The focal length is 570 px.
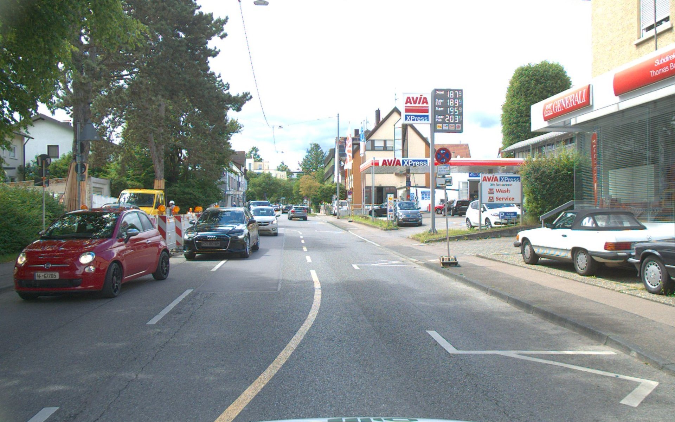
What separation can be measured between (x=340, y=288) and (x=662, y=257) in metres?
5.46

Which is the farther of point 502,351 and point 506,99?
point 506,99

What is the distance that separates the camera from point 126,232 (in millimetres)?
10324

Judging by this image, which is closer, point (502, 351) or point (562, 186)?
point (502, 351)

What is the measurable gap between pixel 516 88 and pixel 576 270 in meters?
64.1

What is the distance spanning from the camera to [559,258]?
12887mm

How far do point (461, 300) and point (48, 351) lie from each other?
247 inches

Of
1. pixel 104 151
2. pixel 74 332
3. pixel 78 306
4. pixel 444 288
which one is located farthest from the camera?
pixel 104 151

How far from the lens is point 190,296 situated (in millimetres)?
9506

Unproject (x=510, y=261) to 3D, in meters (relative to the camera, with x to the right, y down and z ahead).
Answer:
(4.36, 1.32, 14.72)

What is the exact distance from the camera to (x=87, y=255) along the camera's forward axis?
31.0 feet

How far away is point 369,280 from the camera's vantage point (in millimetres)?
11872

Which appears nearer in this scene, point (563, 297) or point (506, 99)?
point (563, 297)

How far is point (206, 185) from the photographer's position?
53.2 metres

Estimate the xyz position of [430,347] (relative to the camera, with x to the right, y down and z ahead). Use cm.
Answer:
(96, 147, 624)

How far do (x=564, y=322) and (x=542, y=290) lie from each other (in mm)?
2244

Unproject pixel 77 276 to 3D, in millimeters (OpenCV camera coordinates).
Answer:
(-4313, 1061, 9214)

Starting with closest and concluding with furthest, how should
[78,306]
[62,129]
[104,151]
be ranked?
[78,306] → [104,151] → [62,129]

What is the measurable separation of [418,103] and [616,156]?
1130 centimetres

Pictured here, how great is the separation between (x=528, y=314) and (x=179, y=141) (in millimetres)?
46102

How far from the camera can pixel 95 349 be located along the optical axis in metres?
6.00

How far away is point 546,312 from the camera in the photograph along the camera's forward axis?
8347 millimetres

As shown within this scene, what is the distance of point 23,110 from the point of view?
49.1 feet
